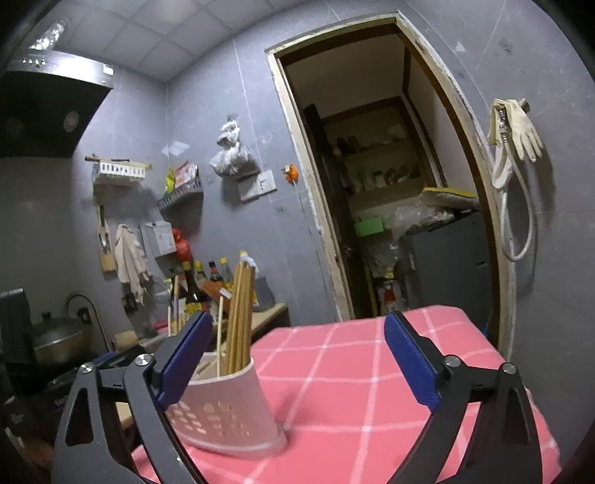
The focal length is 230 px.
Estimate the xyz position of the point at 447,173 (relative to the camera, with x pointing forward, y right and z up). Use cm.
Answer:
(142.1, 118.0, 58.5)

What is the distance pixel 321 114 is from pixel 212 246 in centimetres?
174.2

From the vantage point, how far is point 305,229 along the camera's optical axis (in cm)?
88.1

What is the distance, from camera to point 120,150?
81.1cm

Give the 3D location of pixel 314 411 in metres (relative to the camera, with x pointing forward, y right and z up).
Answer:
(0.253, 0.026, -0.221)

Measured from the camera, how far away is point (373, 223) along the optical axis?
1879mm

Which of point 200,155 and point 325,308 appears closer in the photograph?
point 325,308

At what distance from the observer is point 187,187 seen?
93.8cm

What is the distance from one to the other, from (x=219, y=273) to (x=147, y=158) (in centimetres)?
75.2

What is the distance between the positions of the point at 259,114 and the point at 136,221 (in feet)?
2.48

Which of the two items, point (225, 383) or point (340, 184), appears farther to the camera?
point (340, 184)

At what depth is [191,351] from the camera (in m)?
0.09

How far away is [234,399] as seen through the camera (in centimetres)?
18.3

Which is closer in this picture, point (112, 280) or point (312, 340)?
point (312, 340)

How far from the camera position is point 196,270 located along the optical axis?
105.3cm

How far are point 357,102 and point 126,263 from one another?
2.25 m

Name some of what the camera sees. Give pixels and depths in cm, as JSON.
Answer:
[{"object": "doorway", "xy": [391, 186], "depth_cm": 191.6}, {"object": "holder", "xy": [231, 413], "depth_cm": 18.3}]

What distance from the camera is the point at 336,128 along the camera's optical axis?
79.53 inches
